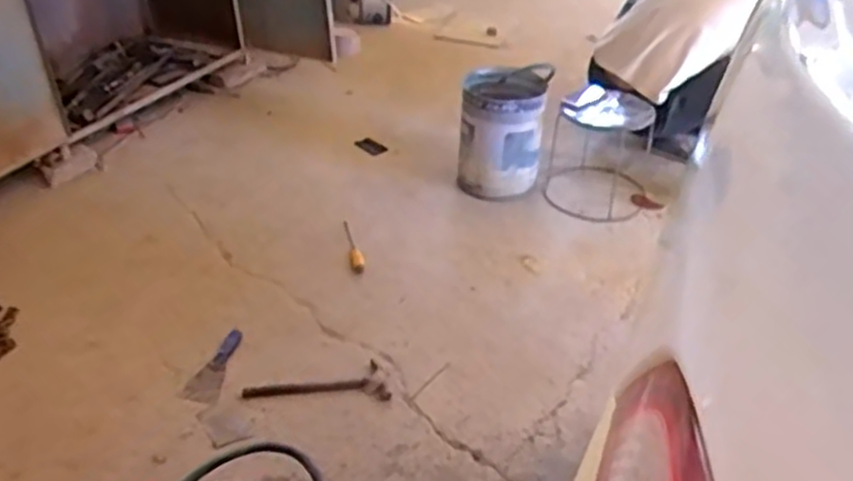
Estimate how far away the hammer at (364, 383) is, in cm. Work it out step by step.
Edge pixels: (241, 390), (391, 392)
Physical size across the view ≈ 33.5 cm
Apparent size = √((391 − 241)² + (392 − 390)²) = 150 px
Focal length ≈ 740 px
Distance from the camera = focal length × physical size / apparent size = 740 × 33.5 / 150 = 165.3 cm
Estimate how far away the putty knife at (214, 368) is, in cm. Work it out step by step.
Edge pixels: (234, 328), (204, 403)
Physical size across the view ≈ 18.6 cm
Apparent size = √((234 − 204)² + (403 − 328)²) = 81 px
Distance from the camera = focal length × physical size / apparent size = 740 × 18.6 / 81 = 169.9 cm
